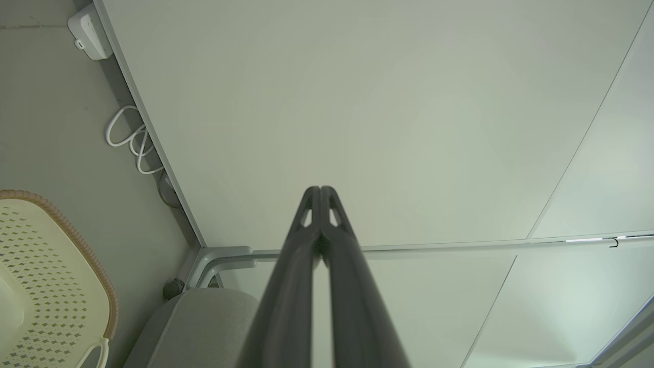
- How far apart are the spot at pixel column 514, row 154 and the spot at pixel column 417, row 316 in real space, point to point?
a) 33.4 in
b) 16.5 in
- a
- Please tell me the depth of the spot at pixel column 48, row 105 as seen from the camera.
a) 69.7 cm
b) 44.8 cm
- b
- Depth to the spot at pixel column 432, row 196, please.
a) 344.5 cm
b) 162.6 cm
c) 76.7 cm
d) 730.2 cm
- c
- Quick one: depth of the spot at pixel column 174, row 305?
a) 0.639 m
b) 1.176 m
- a
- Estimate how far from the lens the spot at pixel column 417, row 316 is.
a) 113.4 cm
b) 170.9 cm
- a
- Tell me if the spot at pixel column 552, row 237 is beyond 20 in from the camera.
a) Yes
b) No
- a
